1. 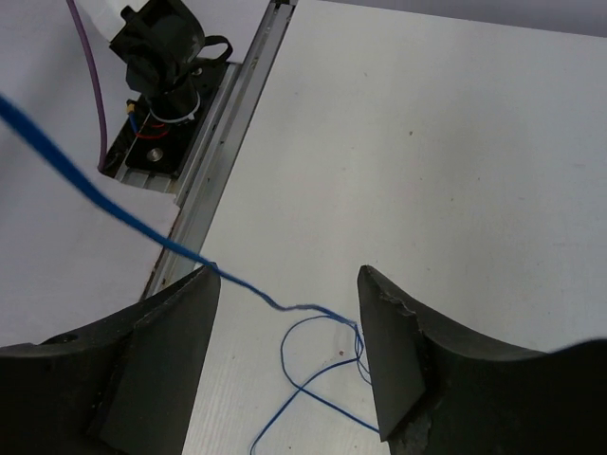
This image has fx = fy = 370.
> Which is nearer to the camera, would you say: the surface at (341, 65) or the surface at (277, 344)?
the surface at (277, 344)
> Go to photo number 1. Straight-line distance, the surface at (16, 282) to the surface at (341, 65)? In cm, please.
48.7 centimetres
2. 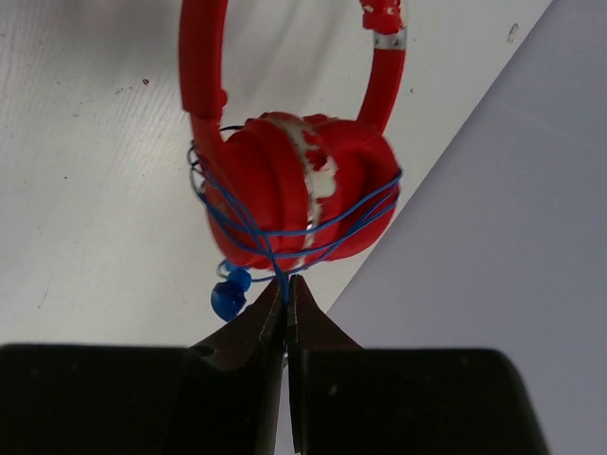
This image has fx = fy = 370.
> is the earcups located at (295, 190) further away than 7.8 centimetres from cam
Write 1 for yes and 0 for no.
1
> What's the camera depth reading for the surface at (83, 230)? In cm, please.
31.1 centimetres
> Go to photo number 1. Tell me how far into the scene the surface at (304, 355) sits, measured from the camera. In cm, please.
35.6 centimetres
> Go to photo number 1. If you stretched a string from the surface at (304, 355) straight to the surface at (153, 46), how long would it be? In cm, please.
33.7 centimetres
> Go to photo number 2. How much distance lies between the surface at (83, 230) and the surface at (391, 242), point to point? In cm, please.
54.1 centimetres
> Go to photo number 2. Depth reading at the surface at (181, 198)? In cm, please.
35.7 centimetres
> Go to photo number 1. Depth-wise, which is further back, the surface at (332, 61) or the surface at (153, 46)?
the surface at (332, 61)
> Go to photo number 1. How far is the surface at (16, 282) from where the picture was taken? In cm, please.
39.2 centimetres
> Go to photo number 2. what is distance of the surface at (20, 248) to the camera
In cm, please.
28.6 centimetres
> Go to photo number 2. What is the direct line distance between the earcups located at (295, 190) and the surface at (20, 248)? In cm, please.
24.4 centimetres
